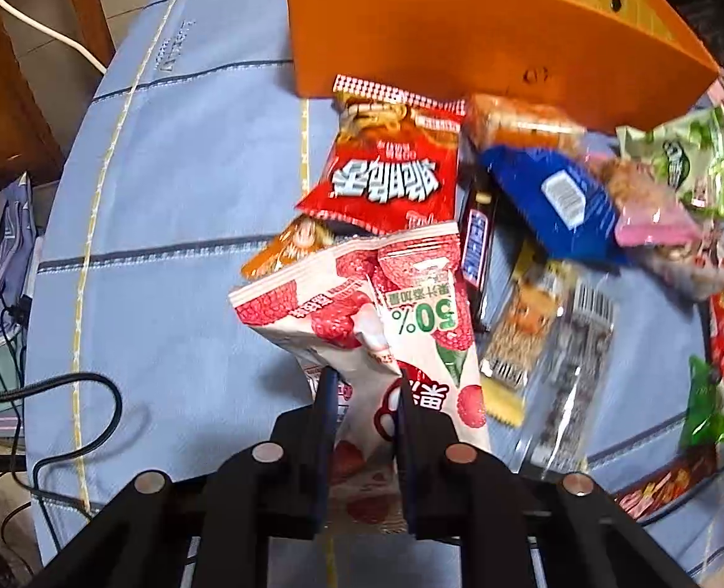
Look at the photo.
What distance separates the blue tablecloth at x=166, y=225 from the camera? Measure in mm. 221 mm
distance from camera to the open orange box at x=461, y=32? Measure in mm. 190 mm
How far away from the viewer does the blue packet at x=554, y=200 sit? Measure in mm. 180 mm
Find the distance between the red snack bag at x=389, y=175 and the camera. Measure in mm. 206 mm
I need the actual distance from the blue packet at x=554, y=200 to point x=313, y=10, not the on-screen one. Measure in mm. 175 mm
From the camera, how far is point x=479, y=524? Measure in mm. 55 mm
camera to point x=333, y=428 distance pls
Measure in mm. 96 mm
